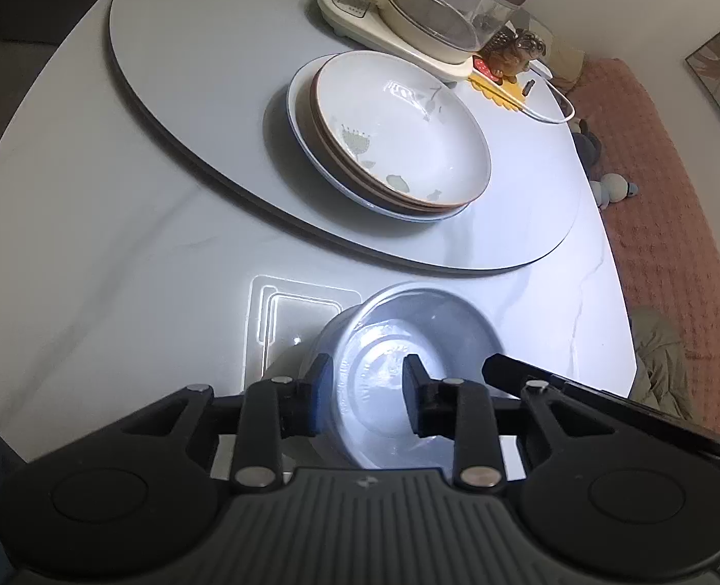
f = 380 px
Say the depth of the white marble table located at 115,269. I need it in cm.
Approximately 23.7 centimeters.
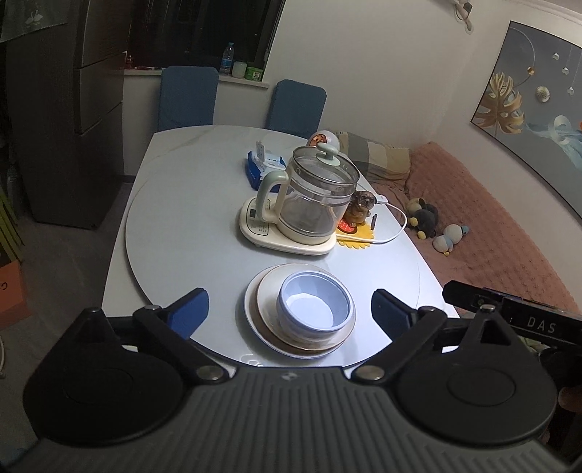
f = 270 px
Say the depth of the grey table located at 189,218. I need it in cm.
Approximately 62.6 centimeters.
